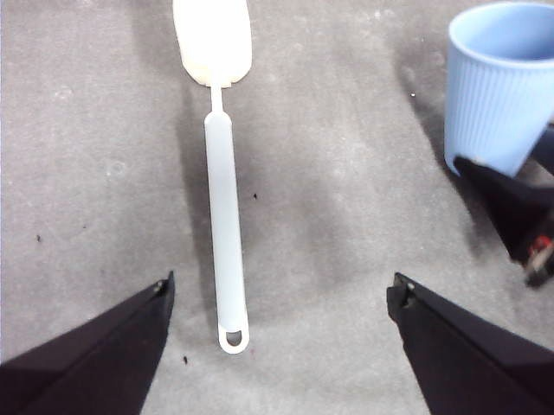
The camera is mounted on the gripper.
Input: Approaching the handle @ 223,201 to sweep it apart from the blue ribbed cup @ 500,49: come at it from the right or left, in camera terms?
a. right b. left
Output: a
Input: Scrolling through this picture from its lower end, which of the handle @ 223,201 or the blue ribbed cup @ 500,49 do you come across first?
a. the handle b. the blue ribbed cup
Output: a
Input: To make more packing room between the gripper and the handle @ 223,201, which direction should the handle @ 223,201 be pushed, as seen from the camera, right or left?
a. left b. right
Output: a
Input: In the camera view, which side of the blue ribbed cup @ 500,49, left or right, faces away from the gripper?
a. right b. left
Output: a
